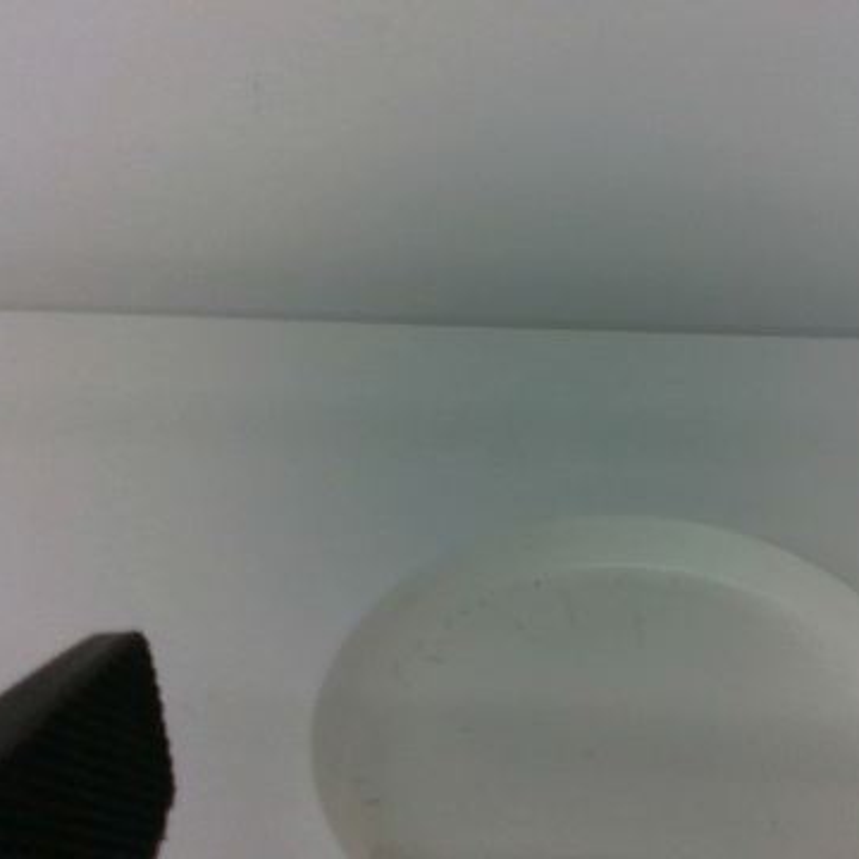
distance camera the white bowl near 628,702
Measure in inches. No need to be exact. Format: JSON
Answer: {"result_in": 14}
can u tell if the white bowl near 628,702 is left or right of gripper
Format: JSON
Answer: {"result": "right"}
